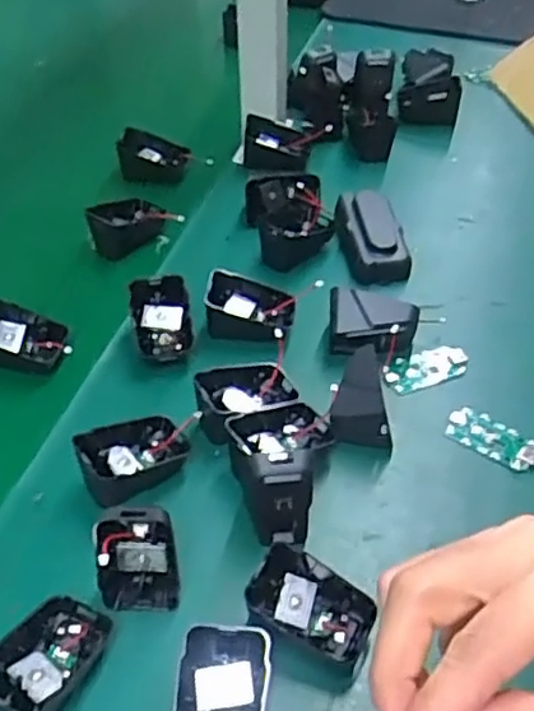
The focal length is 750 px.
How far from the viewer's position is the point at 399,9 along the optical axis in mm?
1051

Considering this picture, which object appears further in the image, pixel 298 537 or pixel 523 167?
pixel 523 167

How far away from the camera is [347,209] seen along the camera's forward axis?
0.676 m

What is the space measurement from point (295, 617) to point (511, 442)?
206 millimetres

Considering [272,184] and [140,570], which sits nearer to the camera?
[140,570]

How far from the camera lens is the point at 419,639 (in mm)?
221

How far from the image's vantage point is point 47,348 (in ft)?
1.892

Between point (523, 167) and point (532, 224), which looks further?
point (523, 167)

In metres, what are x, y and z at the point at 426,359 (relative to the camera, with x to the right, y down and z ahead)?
(0.122, 0.004, 0.572)

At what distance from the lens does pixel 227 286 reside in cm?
59.5

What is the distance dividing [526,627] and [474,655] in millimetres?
18

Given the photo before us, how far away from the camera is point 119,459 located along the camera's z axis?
48.3 cm

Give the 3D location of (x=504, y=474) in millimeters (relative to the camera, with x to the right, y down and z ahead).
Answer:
(159, 80, 493)

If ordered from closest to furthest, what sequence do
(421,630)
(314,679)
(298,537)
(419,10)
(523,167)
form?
1. (421,630)
2. (314,679)
3. (298,537)
4. (523,167)
5. (419,10)

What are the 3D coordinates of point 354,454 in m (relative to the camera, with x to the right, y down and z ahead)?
(0.060, 0.068, 0.505)

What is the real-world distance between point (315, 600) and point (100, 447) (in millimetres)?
170

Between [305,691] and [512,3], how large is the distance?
42.69 inches

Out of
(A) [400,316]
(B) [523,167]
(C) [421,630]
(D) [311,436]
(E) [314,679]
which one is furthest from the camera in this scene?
(B) [523,167]

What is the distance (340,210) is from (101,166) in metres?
1.165

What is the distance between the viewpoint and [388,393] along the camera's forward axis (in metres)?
0.544

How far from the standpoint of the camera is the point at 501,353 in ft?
1.892

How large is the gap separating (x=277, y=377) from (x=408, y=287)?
0.514ft

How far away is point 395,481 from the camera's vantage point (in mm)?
490
